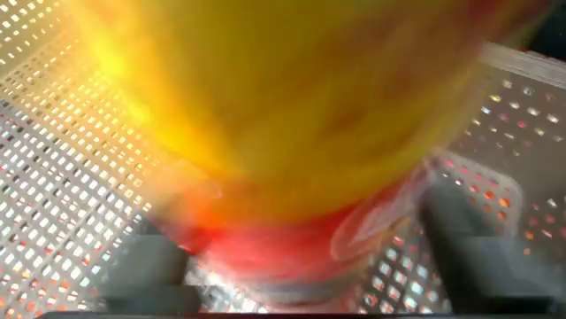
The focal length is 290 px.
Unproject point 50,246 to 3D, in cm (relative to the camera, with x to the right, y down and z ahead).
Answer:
(-19.0, 6.7, 23.7)

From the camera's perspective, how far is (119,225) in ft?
0.776

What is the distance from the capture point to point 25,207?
250 mm

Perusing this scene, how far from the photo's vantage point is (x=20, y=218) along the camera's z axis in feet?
0.810

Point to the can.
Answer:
(292,115)

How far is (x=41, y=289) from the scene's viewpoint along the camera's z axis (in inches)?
8.86

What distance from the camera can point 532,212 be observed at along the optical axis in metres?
0.193

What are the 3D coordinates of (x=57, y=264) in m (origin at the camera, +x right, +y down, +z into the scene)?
(-0.181, 0.079, 0.231)

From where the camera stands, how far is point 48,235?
24.0cm

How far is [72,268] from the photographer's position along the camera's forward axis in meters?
0.229

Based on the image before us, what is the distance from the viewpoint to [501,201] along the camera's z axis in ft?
0.671
